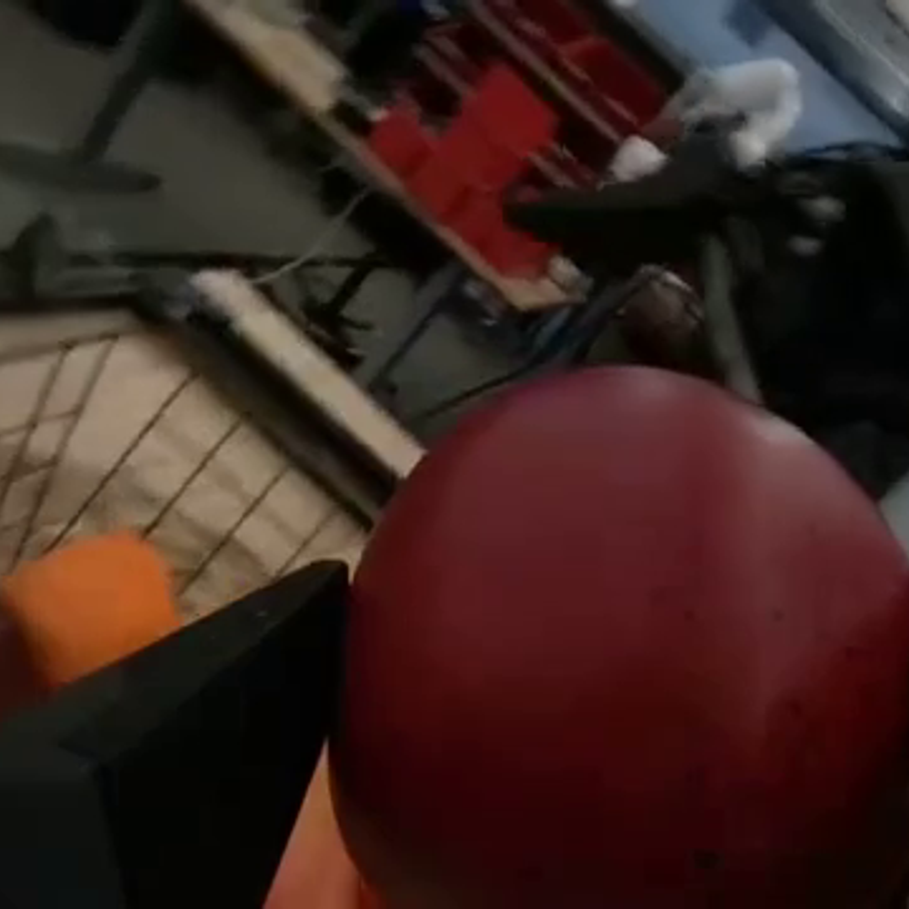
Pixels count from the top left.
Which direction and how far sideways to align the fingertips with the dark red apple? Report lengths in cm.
0.4 cm to the left

